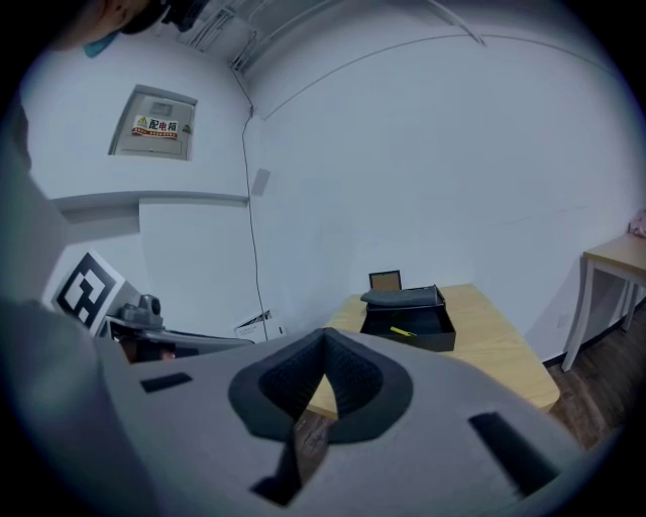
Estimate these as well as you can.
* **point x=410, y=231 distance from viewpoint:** 24.7 in
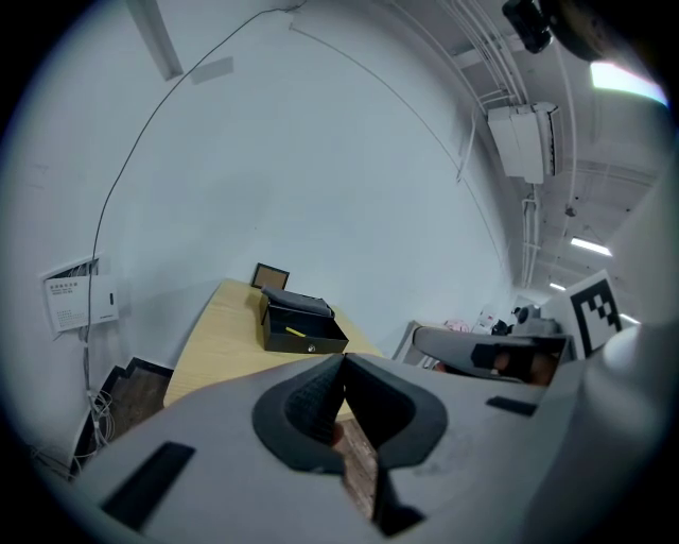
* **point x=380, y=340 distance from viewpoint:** 45.7 in
